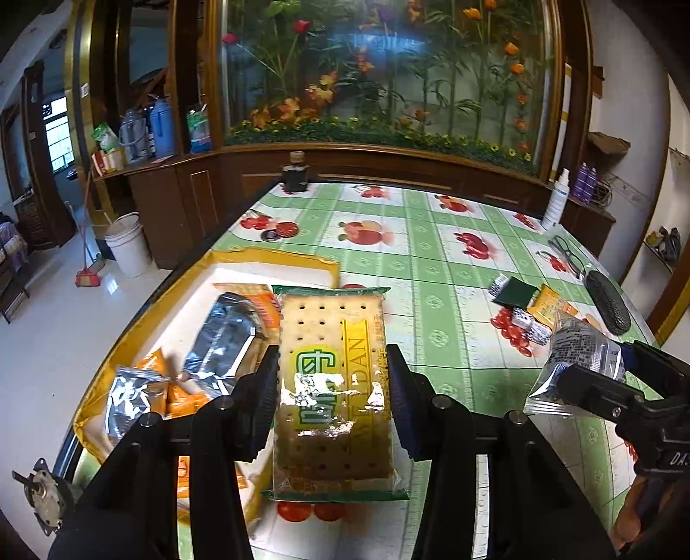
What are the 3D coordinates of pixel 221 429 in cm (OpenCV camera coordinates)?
(-3.2, 4.3, 6.5)

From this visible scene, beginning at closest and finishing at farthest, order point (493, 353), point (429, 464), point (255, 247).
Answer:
1. point (429, 464)
2. point (493, 353)
3. point (255, 247)

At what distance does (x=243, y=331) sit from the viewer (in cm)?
20.1

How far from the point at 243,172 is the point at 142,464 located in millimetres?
1456

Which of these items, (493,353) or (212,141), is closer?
(493,353)

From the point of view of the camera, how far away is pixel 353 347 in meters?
0.11

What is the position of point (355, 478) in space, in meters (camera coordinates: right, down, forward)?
(0.009, 0.076, 0.082)

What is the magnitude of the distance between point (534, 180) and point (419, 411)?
1567 mm

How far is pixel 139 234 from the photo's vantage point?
1.45m

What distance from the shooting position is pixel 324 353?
0.11 m

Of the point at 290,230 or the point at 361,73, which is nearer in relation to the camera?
the point at 290,230

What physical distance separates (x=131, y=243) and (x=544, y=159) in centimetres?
258.9

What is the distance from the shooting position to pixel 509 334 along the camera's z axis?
27.1cm

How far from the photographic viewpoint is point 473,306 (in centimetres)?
31.1

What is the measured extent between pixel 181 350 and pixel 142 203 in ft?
5.08

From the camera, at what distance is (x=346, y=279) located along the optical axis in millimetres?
351

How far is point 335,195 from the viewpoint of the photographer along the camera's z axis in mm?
581

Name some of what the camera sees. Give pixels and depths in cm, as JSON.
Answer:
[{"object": "cracker pack", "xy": [334, 387], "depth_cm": 10.2}, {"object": "silvery pouch", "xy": [224, 340], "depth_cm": 19.7}, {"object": "yellow tray", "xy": [302, 260], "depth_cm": 31.4}]
